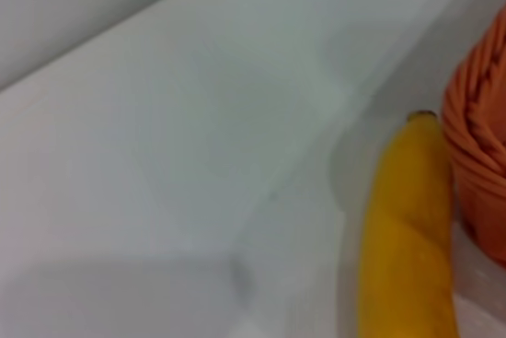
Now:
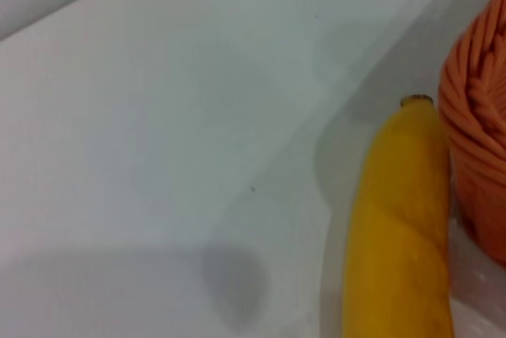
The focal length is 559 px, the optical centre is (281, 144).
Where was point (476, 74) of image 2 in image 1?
[473, 98]
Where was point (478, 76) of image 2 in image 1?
[475, 100]
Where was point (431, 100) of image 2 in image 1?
[435, 116]
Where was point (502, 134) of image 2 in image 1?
[496, 151]
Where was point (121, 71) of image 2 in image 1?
[153, 90]
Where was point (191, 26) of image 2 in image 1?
[215, 47]
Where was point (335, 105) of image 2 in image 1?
[347, 119]
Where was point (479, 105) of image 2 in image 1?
[476, 126]
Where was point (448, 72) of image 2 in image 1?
[449, 96]
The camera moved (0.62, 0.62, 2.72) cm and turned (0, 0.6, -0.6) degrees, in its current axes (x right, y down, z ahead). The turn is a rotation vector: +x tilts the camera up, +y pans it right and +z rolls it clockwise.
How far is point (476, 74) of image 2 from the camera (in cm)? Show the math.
In image 1: (473, 98)
Lens distortion: small
Corrected for the turn = (473, 98) rotated by (0, -0.6, 0.6) degrees = (467, 100)
Shift in y = 100 - 74 = 26 px
Pixels from centre = 100 - 144 = -44 px
Depth = (focal length * move down - pixels from centre * move ahead) / shift = (559 * 0.62 - (-44) * 2.72) / 26 = (346.58 - (-119.68)) / 26 = 466.26 / 26 = 17.9 cm
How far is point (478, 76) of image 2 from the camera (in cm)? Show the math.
In image 1: (475, 100)
Lens distortion: small
Corrected for the turn = (475, 100) rotated by (0, -0.6, 0.6) degrees = (469, 102)
Shift in y = 102 - 76 = 26 px
Pixels from centre = 102 - 144 = -42 px
Depth = (focal length * move down - pixels from centre * move ahead) / shift = (559 * 0.62 - (-42) * 2.72) / 26 = (346.58 - (-114.24)) / 26 = 460.82 / 26 = 17.7 cm
